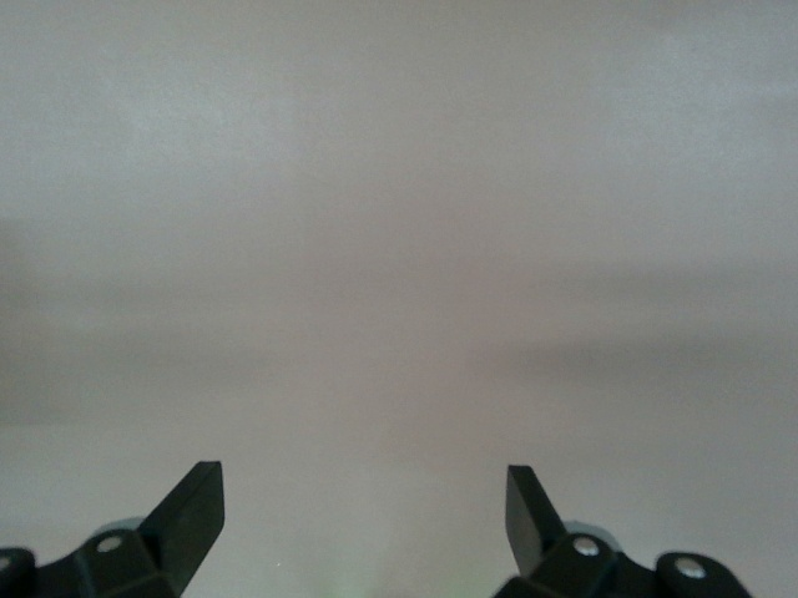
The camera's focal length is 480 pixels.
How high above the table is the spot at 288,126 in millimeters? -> 0
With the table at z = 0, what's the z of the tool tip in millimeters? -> 356
